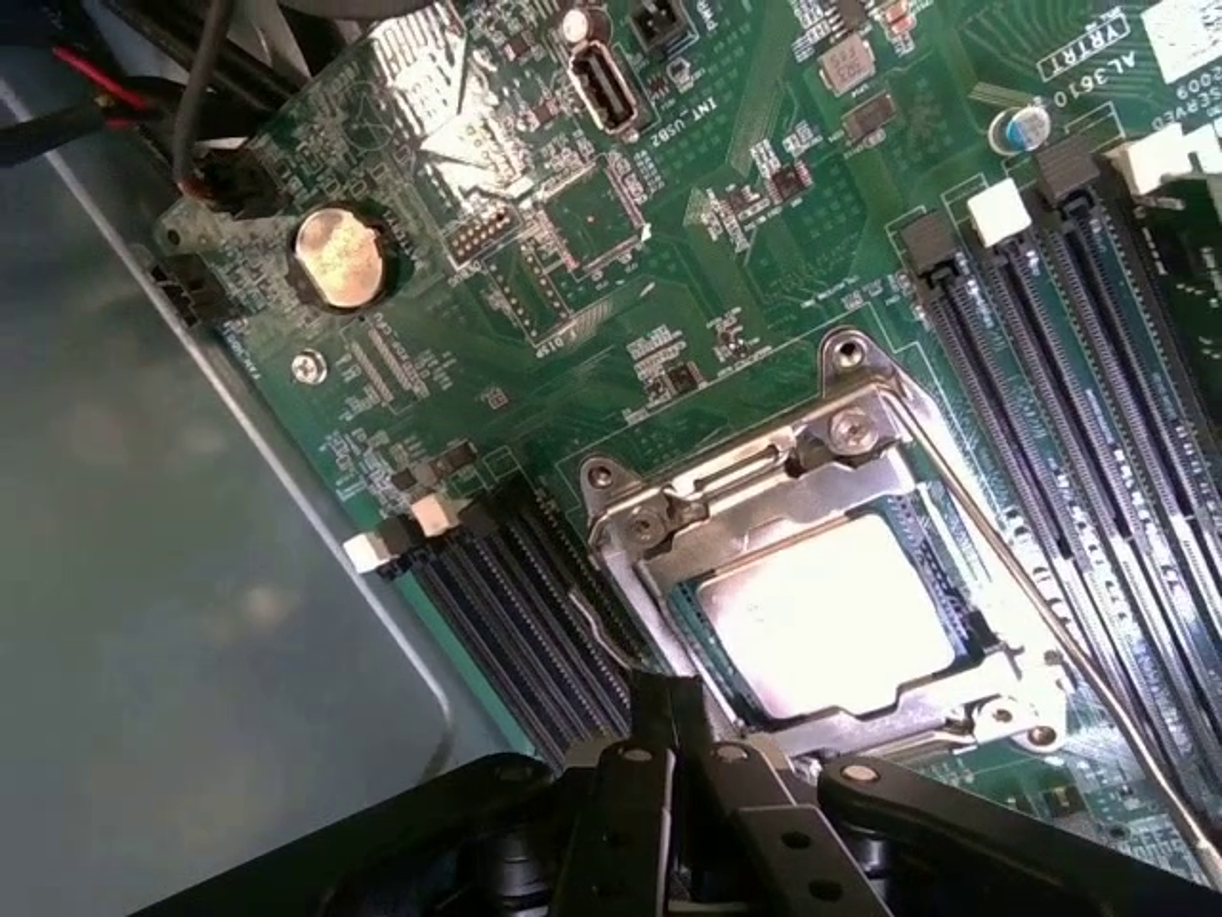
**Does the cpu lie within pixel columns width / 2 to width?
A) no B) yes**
B) yes

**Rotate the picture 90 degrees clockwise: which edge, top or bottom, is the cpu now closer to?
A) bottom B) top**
A) bottom

